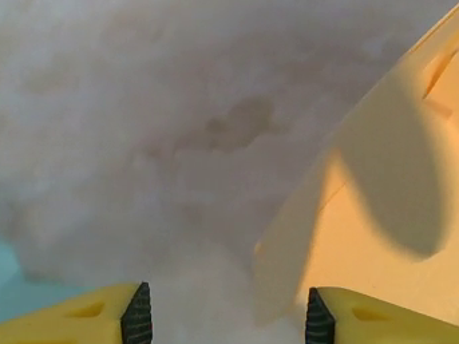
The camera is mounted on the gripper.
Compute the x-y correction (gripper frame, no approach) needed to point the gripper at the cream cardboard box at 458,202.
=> It's 11.8 centimeters right and 8.5 centimeters down in the gripper's frame.
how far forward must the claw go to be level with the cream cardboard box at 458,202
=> 15.5 centimeters forward.
